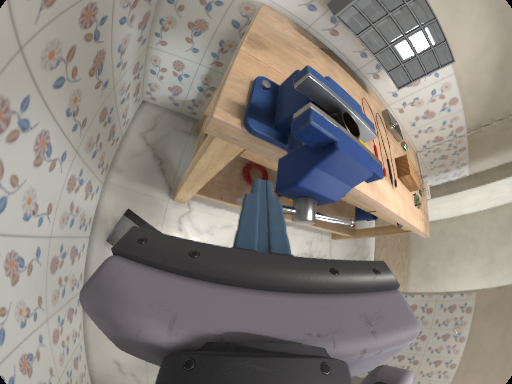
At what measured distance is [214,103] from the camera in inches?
10.79

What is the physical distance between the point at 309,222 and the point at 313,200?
0.086ft

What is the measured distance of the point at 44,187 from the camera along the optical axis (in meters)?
0.282

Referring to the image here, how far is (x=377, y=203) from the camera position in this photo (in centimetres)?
46.1

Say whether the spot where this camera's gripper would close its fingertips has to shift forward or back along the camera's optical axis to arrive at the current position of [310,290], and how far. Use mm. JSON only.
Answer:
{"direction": "back", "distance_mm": 147}

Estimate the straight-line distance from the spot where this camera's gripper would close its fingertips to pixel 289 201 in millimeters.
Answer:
930

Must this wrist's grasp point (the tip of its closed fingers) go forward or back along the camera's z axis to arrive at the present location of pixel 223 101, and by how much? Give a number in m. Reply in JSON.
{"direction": "forward", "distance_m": 0.048}

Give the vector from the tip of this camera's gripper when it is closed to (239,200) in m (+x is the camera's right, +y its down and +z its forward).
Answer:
(-0.023, 0.012, -0.003)

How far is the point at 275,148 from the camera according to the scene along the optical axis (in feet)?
0.983

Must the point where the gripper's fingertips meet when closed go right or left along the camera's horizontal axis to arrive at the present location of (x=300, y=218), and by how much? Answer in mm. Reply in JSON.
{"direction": "right", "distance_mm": 45}

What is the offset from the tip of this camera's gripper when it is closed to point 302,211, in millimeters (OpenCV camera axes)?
(47, 25, 3)

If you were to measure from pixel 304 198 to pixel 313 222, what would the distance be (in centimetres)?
3.0

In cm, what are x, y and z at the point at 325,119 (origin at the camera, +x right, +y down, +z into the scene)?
(6.3, -6.6, 15.6)

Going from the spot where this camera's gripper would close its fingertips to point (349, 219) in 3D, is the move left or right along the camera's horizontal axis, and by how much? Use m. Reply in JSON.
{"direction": "right", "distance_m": 0.121}

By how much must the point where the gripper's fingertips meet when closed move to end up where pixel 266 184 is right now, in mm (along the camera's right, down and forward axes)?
(5, -5, -19)

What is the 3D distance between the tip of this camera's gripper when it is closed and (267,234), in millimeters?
102

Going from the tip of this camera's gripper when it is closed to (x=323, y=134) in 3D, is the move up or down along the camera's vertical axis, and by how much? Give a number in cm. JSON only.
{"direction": "up", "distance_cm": 4.8}

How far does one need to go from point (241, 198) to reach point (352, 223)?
0.503ft

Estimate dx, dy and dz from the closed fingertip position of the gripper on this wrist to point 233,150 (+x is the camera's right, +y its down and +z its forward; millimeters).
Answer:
(-55, -89, 203)

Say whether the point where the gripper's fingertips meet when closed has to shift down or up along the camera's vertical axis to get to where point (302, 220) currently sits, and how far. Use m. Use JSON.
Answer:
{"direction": "down", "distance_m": 0.035}
